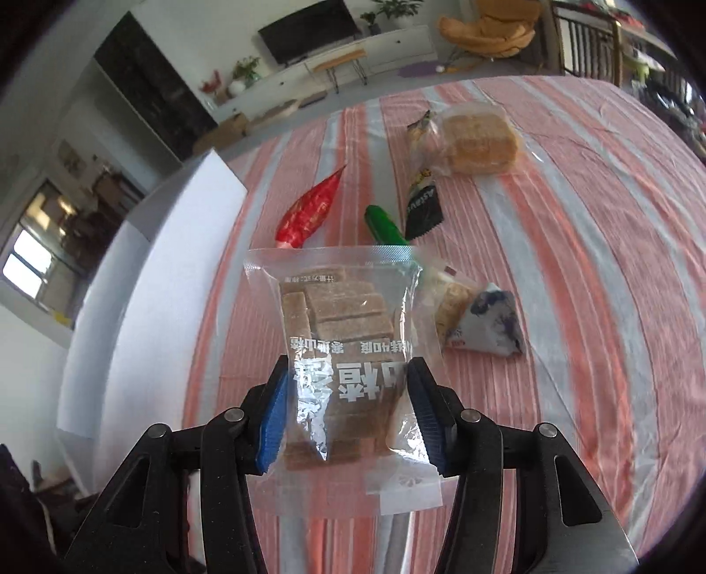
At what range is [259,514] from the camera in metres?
0.15

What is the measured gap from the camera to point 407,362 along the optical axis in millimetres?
109

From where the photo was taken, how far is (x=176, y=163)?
305.0 cm

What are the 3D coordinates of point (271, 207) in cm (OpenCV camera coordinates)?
(-10.6, -11.5, 35.1)

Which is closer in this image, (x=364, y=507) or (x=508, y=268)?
(x=364, y=507)

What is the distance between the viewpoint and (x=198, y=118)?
219.3 centimetres

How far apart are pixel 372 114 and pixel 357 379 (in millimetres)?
442

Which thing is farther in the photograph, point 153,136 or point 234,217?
point 153,136

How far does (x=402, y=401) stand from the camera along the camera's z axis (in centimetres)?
10.8

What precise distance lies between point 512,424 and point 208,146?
3.01m

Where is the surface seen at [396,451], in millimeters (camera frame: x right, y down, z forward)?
(22, 74, 109)

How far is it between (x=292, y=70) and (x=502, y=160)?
8.455ft

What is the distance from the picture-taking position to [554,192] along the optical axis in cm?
19.4

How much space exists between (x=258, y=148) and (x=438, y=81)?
1663 mm

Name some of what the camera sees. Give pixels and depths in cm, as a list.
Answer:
- pale biscuit pack (450, 300): 15.1 cm
- blue-and-white pouch (490, 322): 13.7 cm
- bagged loaf (479, 144): 20.4 cm
- red foil packet (309, 212): 27.0 cm
- green tube (384, 228): 23.2 cm
- black sachet (424, 205): 22.0 cm

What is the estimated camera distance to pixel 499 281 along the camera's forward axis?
182mm

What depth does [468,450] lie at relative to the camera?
0.202 ft

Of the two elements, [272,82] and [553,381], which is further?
[272,82]
